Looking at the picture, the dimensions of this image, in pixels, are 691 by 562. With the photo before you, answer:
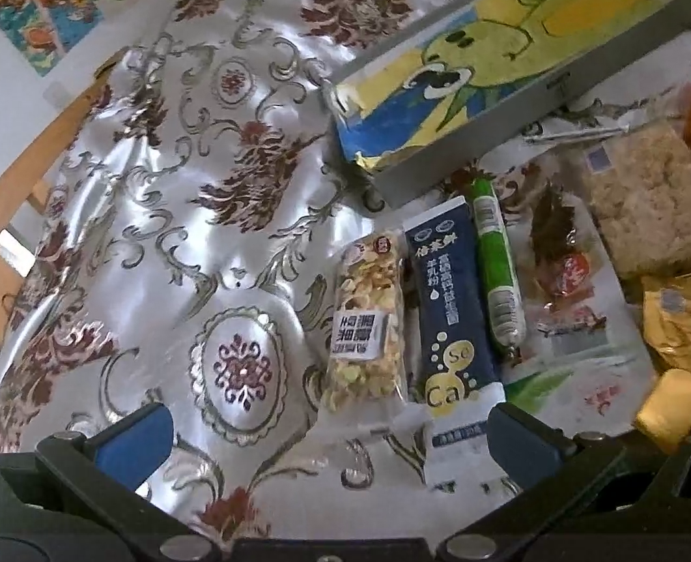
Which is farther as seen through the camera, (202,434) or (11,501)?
(202,434)

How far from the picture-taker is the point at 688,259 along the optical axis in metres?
0.20

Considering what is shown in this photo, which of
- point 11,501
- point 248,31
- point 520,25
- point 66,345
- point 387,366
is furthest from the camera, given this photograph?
point 248,31

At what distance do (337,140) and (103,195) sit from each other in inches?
11.45

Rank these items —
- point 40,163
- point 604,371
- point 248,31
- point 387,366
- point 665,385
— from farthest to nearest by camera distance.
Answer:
point 40,163, point 248,31, point 387,366, point 604,371, point 665,385

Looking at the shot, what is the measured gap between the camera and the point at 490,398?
0.21 metres

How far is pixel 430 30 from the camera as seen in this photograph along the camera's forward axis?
20.52 inches

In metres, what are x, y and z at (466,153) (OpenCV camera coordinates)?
(0.094, -0.098, 0.360)

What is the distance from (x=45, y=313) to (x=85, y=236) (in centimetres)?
10.1

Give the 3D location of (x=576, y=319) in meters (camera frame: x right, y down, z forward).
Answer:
(0.107, 0.017, 0.208)

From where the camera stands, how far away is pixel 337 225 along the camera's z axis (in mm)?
368

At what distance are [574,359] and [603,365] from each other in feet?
0.05

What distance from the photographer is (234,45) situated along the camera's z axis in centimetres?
60.4

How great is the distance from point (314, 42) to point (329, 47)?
0.02 metres

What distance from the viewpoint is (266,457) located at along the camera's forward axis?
260 millimetres

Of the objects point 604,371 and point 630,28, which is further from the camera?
point 630,28

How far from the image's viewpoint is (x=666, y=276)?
0.21m

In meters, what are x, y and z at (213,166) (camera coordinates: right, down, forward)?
(-0.160, -0.140, 0.571)

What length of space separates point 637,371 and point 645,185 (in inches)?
4.69

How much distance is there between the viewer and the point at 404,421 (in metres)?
0.22

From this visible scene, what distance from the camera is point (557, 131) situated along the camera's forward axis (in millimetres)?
345

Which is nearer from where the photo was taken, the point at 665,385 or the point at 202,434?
the point at 665,385

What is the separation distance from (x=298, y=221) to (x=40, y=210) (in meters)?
0.52
